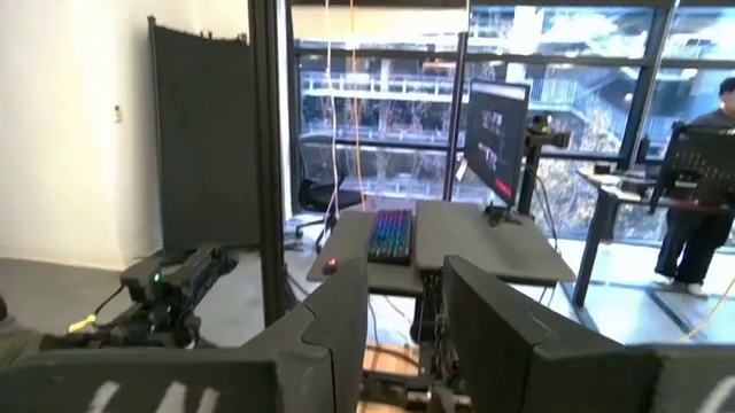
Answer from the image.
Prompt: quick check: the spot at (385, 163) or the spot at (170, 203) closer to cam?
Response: spot at (170, 203)

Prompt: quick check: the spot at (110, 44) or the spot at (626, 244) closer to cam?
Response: spot at (110, 44)

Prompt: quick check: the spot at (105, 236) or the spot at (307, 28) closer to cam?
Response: spot at (105, 236)

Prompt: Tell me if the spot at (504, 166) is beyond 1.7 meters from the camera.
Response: nope

